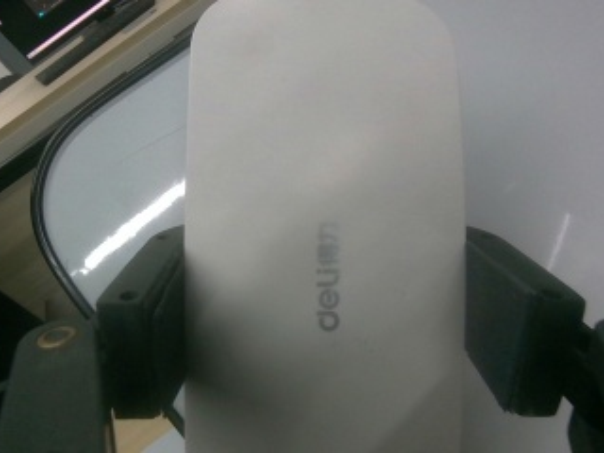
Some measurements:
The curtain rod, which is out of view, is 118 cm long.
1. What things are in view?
In view are a pale rounded object marked "deli", two dark gripper jaws, a pale glossy surface, a black cable-like edge and part of a screen on a desk.
2. closer to camera: the point at (23,234) or the point at (267,100)?
the point at (267,100)
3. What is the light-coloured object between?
It is between the two dark gripper jaws.
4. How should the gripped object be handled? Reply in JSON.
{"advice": "Keep a steady, even grip on both sides and avoid squeezing too hard or dropping it."}
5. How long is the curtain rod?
The curtain rod is 118 cm long.
6. I'd like the distance from the camera to the point at pixel (325,227).
3.5 in
7. Please tell me the depth of the point at (310,138) as seen from the camera.
3.6 in
